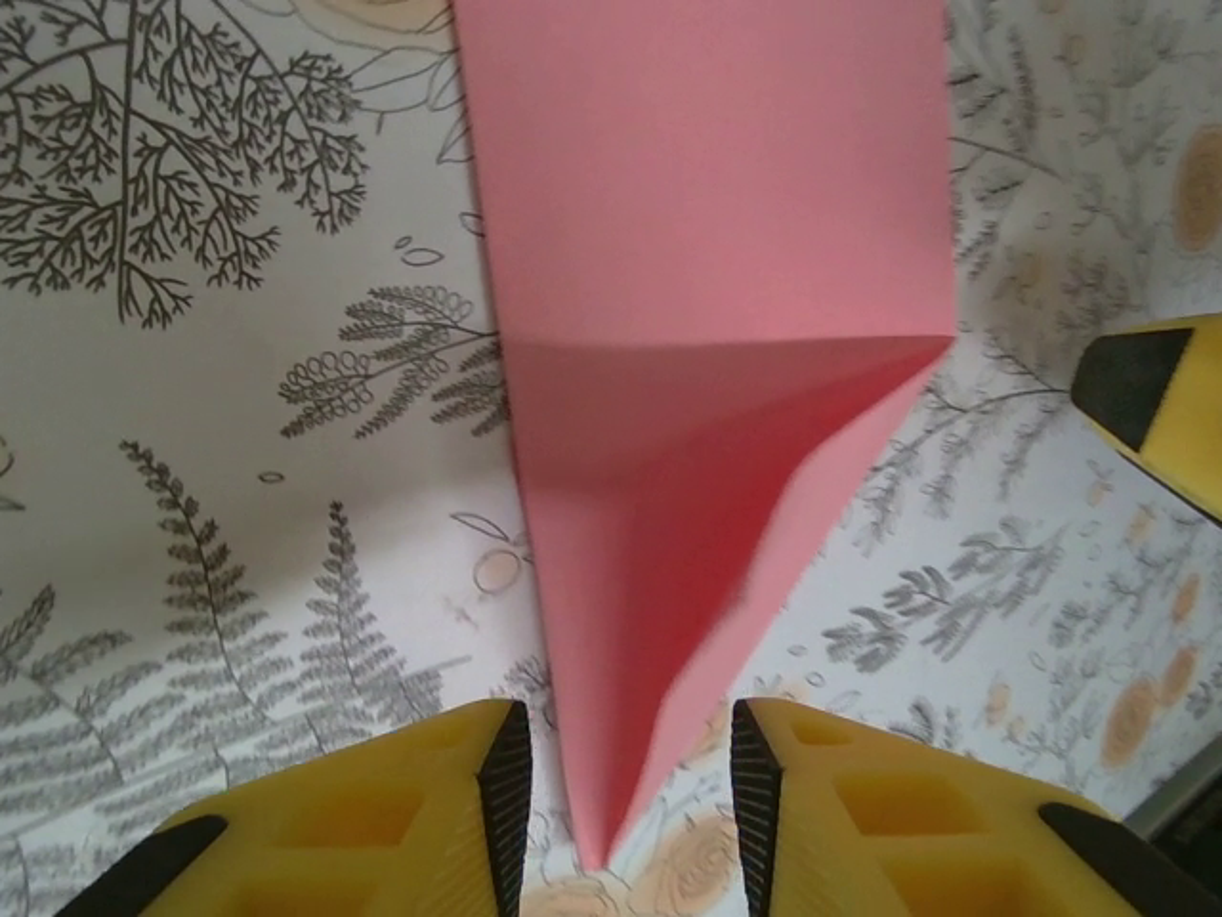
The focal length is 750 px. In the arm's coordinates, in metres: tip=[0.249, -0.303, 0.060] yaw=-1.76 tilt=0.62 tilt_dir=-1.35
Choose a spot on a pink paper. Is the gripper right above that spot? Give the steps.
Pink paper: pixel (715, 176)
Spot straight below the gripper: (487, 609)
Error right in the picture ≈ 0.047 m
Error up in the picture ≈ 0.075 m
Picture right, in the arm's axes = (cos(yaw), sin(yaw)) = (cos(-1.76), sin(-1.76)) = (-0.188, -0.982)
Picture up, in the arm's axes = (-sin(yaw), cos(yaw)) = (0.982, -0.188)
Move = error right × picture right + error up × picture up = 0.047 × (-0.188, -0.982) + 0.075 × (0.982, -0.188) = (0.065, -0.060) m
Goal = tip + move = (0.249, -0.303) + (0.065, -0.060) = (0.314, -0.363) m
Distance to move = √(0.065² + (-0.060)²) = 0.088 m
Lined up (within 0.02 m)? 0.088 ≥ 0.02, so no
